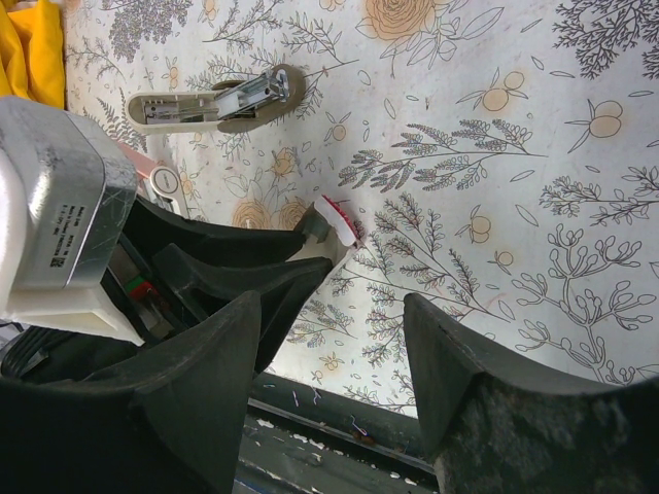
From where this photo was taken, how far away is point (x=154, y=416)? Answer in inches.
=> 2.5 inches.
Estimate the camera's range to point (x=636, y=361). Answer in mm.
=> 172 millimetres.
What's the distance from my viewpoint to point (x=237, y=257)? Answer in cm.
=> 22.3 centimetres.
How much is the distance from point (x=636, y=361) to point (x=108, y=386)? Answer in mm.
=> 200 millimetres.
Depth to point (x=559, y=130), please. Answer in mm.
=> 177 millimetres.
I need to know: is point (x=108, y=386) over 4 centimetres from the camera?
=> Yes.
